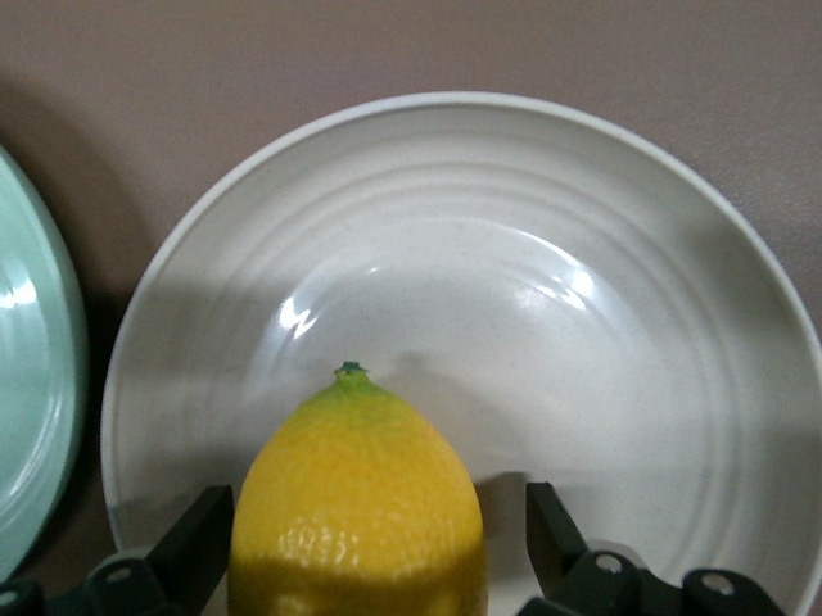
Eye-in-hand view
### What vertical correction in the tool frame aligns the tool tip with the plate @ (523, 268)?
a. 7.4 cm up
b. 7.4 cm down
a.

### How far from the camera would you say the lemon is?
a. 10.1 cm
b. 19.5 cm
a.

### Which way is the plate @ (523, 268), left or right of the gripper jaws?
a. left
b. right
b.

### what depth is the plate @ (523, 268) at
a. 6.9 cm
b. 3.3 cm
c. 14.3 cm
c.

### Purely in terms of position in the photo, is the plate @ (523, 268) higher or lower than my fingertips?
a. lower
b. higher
b.

